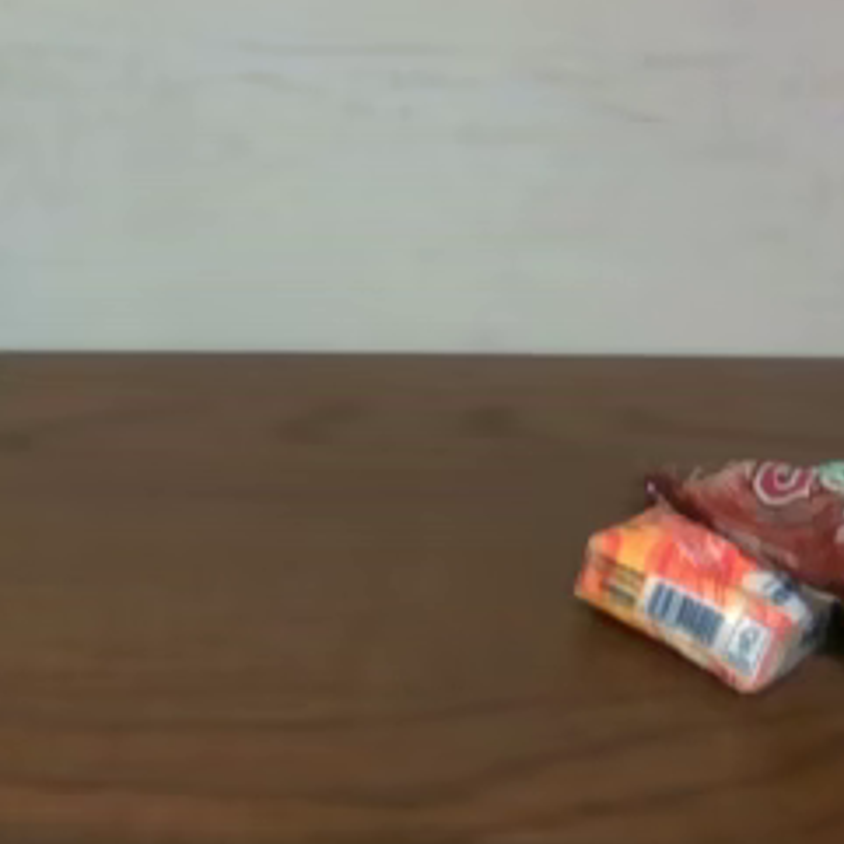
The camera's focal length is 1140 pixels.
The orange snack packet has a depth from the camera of 0.387 m.
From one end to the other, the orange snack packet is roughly 0.078 m.
